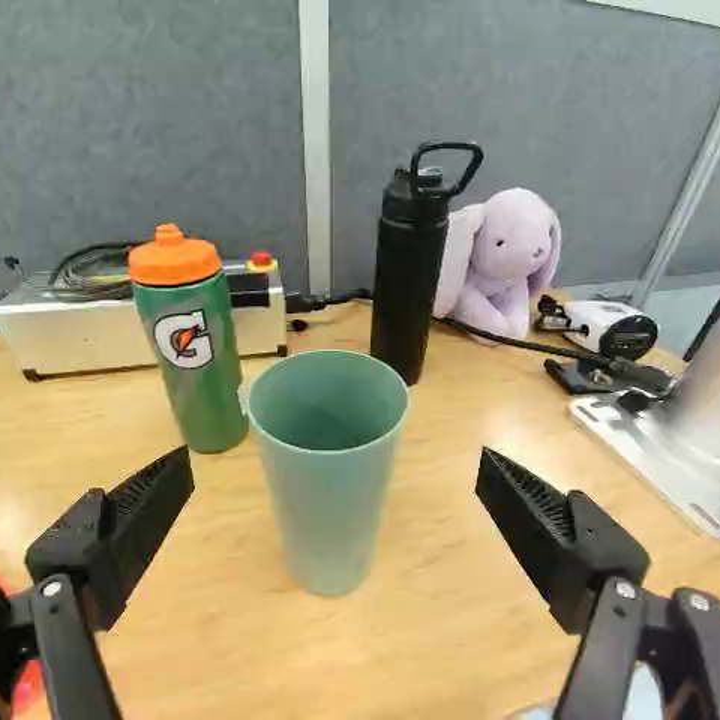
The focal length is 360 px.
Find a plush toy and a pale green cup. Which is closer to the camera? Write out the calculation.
Plush toy: pixel (509, 257), depth ≈ 48.5 cm
Pale green cup: pixel (329, 465), depth ≈ 16.7 cm
Compare the depths: 16.7 < 48.5
Closer: pale green cup
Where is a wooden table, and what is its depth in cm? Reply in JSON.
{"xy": [227, 644], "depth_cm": 23.8}
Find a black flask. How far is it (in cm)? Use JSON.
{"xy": [411, 269], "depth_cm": 37.3}
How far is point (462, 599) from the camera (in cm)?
26.4
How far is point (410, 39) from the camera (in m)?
0.521
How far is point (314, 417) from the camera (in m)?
0.252
